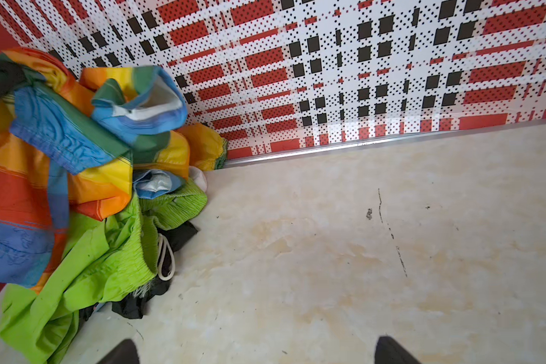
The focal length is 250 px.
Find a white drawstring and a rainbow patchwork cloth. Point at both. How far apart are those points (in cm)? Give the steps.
White drawstring: at (165, 246), depth ≈ 42.1 cm
Rainbow patchwork cloth: at (36, 162), depth ≈ 31.6 cm
Offset in the image plane ≈ 16.5 cm
Depth offset = 42.1 - 31.6 = 10.5 cm
Straight-line distance = √(offset in the image plane² + depth offset²) = √(16.5² + 10.5²) = 19.6 cm
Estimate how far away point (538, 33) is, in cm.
35.7
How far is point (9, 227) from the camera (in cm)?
28.8
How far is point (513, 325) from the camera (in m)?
0.26
